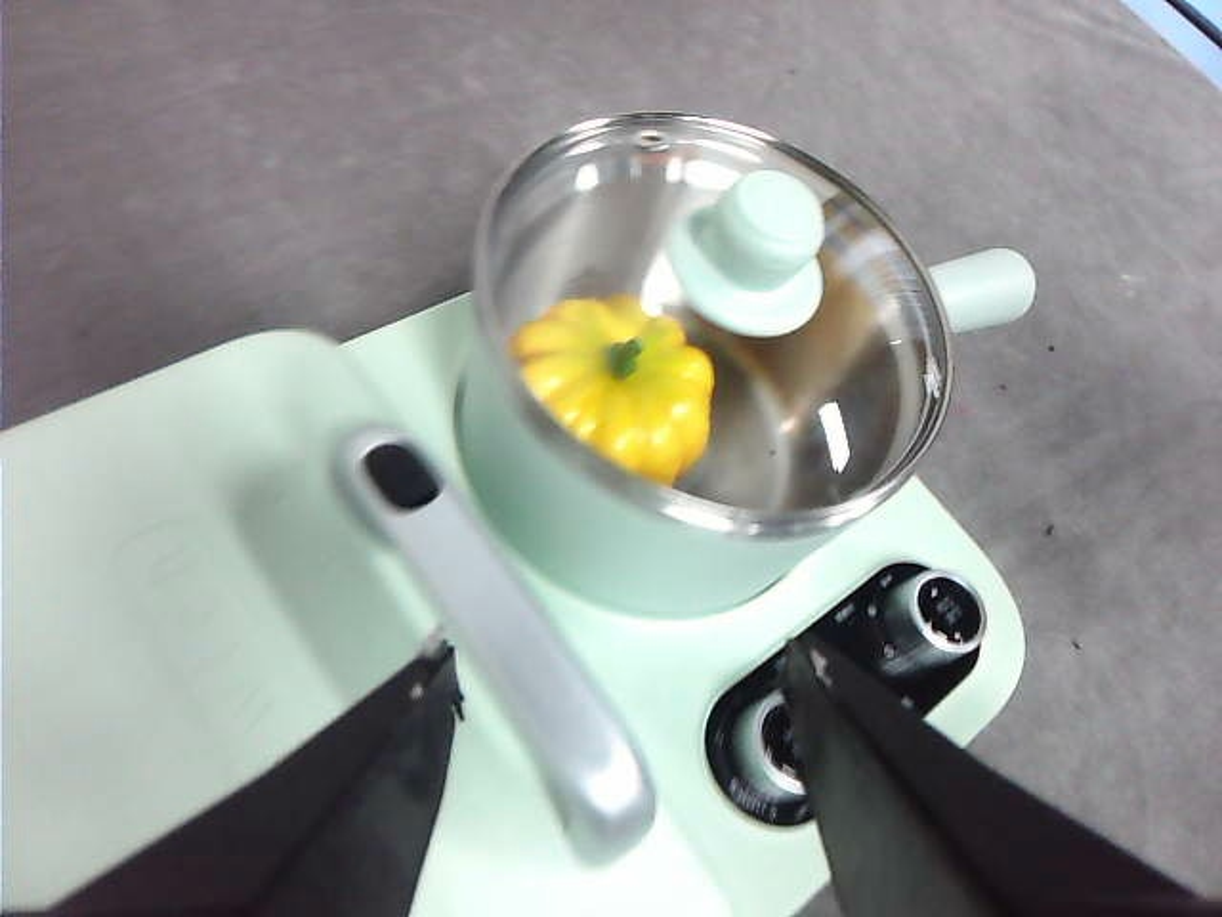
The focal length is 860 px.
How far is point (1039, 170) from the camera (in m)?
0.606
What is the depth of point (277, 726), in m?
0.240
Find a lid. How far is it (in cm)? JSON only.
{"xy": [676, 383], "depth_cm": 31.0}
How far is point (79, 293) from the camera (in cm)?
38.1
